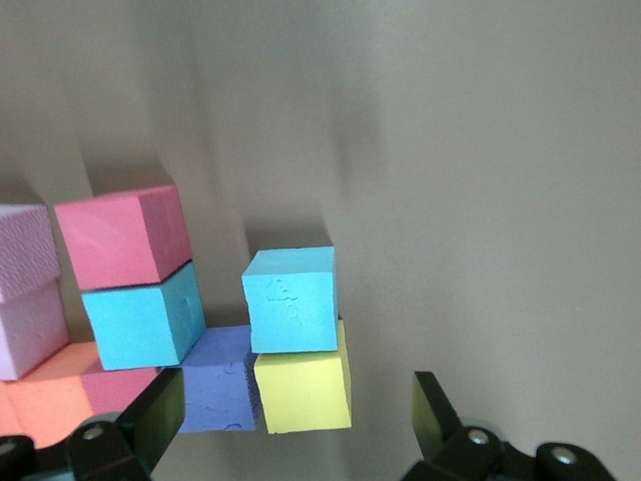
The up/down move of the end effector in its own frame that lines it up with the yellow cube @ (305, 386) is 5 centimetres down.
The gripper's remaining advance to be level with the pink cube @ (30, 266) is 14 centimetres.
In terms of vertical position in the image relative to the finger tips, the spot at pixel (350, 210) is further up.
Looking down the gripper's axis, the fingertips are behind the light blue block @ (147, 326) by 11 centimetres.
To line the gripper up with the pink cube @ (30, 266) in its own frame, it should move 22 centimetres to the left and 3 centimetres up.
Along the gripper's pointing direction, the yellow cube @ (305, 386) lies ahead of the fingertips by 11 centimetres.
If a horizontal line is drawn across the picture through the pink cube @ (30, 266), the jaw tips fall below it.
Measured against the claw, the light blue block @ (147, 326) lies left.
